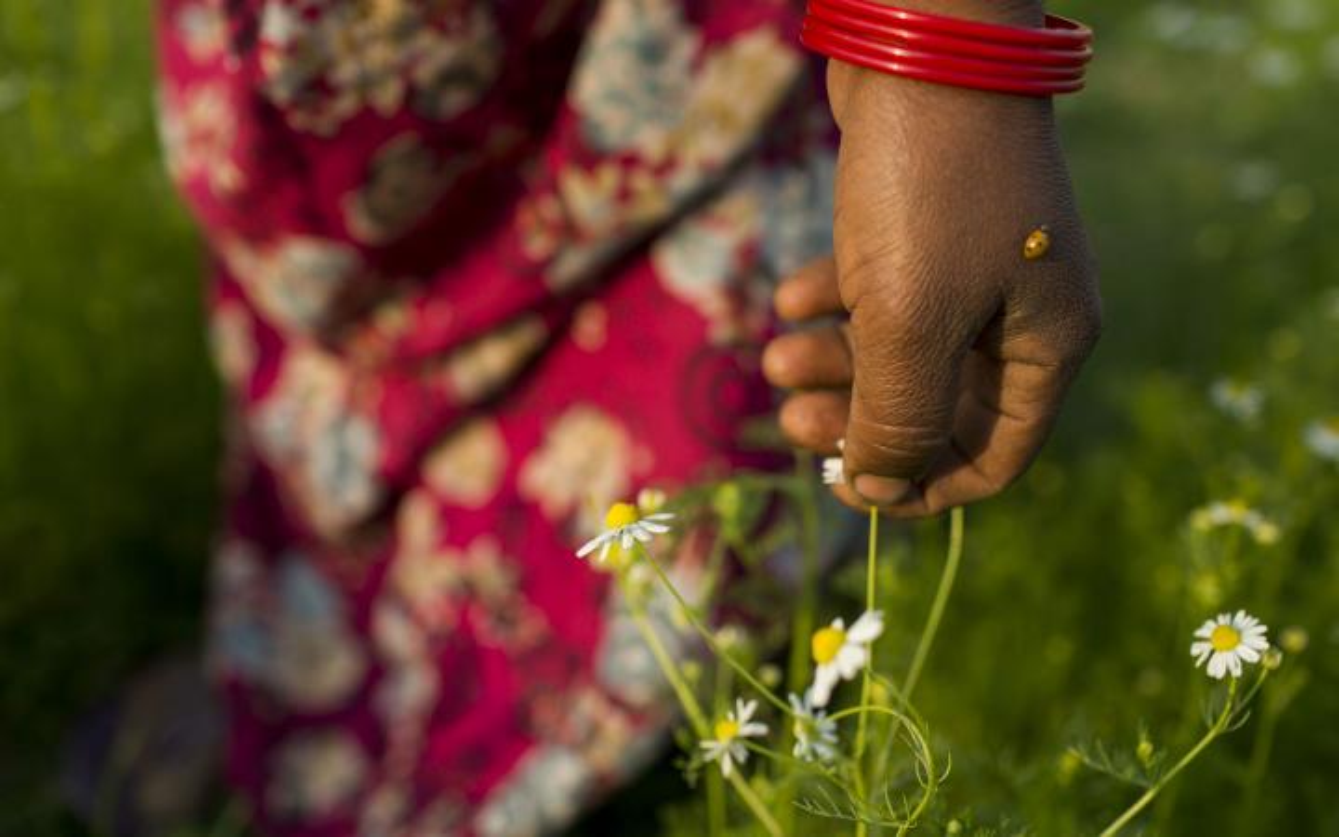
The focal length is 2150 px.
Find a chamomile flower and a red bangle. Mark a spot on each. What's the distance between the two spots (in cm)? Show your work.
Chamomile flower: at (841, 653), depth ≈ 49.9 cm
Red bangle: at (943, 60), depth ≈ 49.0 cm
Gap across the image ≈ 13.8 cm
Depth gap = 49.9 - 49.0 = 0.9 cm
Distance = sqrt(gap across the image^2 + depth gap^2) = sqrt(13.8^2 + 0.9^2) = 13.8 cm
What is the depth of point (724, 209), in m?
0.730
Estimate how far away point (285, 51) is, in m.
0.682
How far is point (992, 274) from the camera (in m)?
0.493
